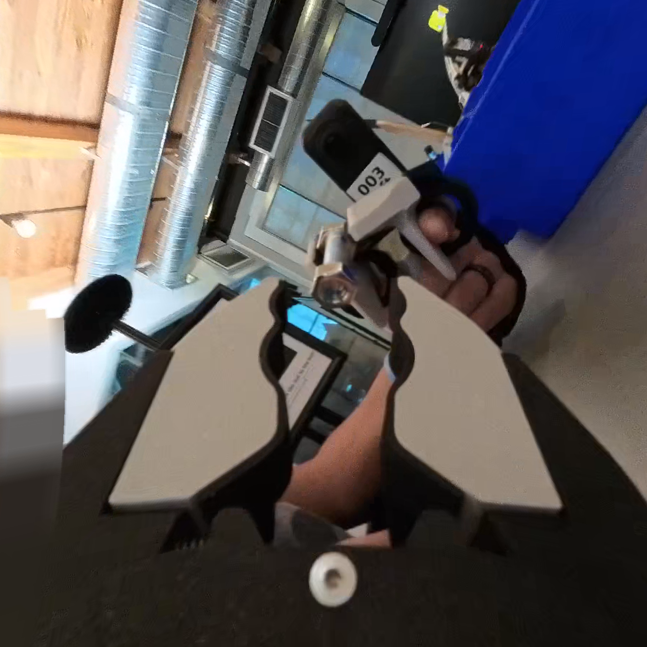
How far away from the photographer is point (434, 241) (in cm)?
19.9

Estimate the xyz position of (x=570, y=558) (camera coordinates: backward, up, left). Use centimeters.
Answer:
(-5.5, -3.3, -3.5)

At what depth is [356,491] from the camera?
0.409m

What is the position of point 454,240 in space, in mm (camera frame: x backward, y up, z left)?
(-217, 48, -76)

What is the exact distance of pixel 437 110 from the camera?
346.6 centimetres

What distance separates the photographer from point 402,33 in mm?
3315

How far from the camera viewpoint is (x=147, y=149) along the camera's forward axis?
114.89 inches

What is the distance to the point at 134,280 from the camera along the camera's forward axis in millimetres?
4003

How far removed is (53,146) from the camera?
2.661 m

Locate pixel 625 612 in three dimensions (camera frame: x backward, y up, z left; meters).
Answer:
(-0.050, -0.037, -0.039)

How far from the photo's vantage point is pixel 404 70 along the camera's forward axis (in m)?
3.417

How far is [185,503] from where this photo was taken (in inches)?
2.50
